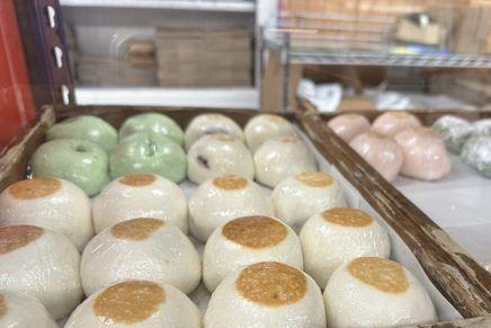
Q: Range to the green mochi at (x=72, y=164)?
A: 60.4 cm
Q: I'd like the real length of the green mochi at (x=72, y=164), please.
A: 6.8 cm
